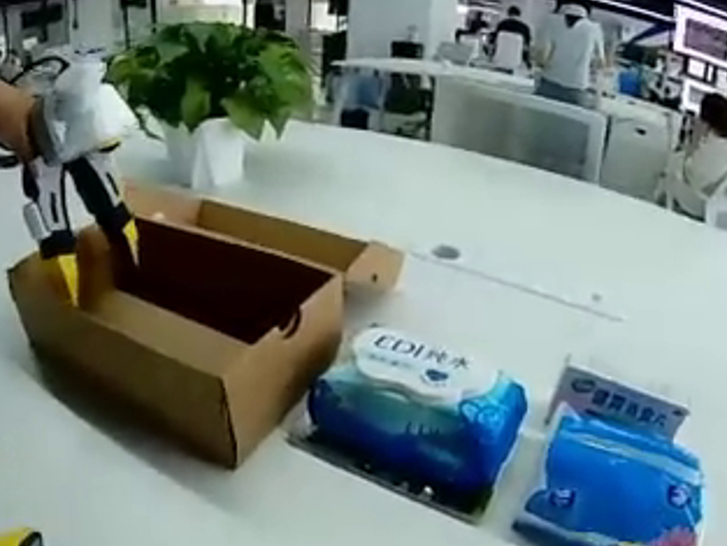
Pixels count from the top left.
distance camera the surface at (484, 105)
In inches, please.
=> 48.8
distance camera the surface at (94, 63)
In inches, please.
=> 12.7
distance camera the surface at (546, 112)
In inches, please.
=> 44.6
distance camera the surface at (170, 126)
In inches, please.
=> 29.2
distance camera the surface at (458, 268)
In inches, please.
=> 24.4
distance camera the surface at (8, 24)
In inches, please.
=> 181.8
